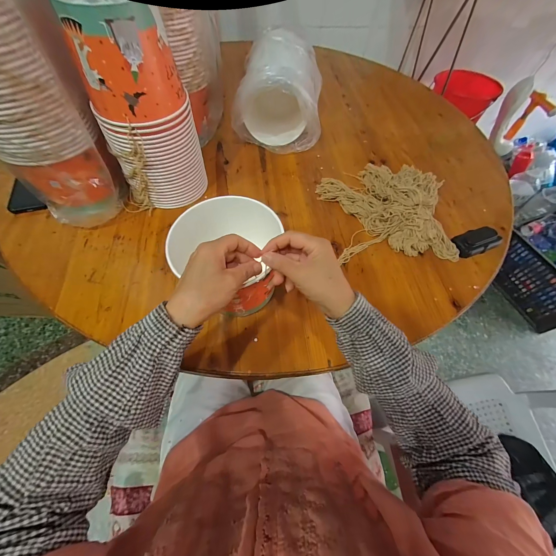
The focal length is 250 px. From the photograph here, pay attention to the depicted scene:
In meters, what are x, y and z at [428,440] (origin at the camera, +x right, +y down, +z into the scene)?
(0.170, 0.183, 0.285)

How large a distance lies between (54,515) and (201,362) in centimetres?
21.0

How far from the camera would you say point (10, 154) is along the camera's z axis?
402 mm

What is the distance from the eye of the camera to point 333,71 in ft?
3.082

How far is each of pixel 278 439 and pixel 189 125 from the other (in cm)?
61.9

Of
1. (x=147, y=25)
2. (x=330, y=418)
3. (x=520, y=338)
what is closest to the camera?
(x=147, y=25)

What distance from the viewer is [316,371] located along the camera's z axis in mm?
405

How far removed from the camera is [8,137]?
0.376 m

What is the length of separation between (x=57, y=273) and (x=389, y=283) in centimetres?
64.4

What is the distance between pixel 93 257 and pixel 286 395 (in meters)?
0.476

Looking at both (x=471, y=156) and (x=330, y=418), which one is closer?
(x=330, y=418)

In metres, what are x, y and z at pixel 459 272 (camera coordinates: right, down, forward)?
(0.363, -0.012, 0.506)

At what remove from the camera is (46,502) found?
206mm

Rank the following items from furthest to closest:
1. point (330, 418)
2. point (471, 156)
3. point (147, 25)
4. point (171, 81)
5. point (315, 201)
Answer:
point (471, 156), point (315, 201), point (330, 418), point (171, 81), point (147, 25)

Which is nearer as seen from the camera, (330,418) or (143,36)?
(143,36)

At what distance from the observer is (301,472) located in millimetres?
369

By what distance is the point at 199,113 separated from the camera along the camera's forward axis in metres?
0.628

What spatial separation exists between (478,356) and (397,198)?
3.668 ft

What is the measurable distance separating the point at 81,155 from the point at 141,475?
60.9 centimetres

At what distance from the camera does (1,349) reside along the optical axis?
1.096 meters

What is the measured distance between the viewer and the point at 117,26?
32.1 centimetres

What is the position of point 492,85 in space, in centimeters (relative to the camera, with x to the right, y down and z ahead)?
(98.1, -88.1, 115.8)

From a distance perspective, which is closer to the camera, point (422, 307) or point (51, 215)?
point (422, 307)
